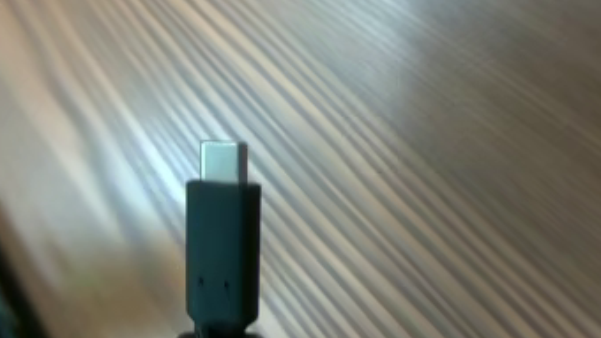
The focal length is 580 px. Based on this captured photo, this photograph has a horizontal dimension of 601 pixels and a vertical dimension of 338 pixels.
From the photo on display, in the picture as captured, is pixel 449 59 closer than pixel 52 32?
Yes

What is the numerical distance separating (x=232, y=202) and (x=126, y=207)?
228 mm

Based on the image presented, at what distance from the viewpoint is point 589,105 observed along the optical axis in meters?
0.198

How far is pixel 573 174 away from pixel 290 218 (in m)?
0.108

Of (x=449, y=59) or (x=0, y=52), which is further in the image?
(x=0, y=52)

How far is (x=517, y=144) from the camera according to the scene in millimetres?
208

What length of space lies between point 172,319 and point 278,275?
69 mm

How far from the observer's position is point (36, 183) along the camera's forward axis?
1.139 ft

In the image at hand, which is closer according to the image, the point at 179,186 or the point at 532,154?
the point at 532,154

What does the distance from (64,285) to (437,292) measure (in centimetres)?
22.1

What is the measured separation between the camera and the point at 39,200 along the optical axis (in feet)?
1.133

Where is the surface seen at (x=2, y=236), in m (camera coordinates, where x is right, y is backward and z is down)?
(-0.201, -0.365, 0.046)

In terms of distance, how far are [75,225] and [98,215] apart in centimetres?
2.2

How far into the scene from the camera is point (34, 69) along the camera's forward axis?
35.3cm

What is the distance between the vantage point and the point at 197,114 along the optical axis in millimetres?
281

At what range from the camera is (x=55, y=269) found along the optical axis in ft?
1.096

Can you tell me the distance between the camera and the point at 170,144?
0.290 m

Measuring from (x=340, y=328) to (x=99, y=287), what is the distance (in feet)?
0.486

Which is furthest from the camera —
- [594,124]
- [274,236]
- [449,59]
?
[274,236]

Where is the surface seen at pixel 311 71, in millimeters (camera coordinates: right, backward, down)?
(4, -250, -42)

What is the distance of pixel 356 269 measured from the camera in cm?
23.6

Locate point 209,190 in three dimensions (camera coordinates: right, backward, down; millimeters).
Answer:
(-15, -93, 3)

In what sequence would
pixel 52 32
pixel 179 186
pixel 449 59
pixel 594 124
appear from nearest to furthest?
pixel 594 124, pixel 449 59, pixel 179 186, pixel 52 32
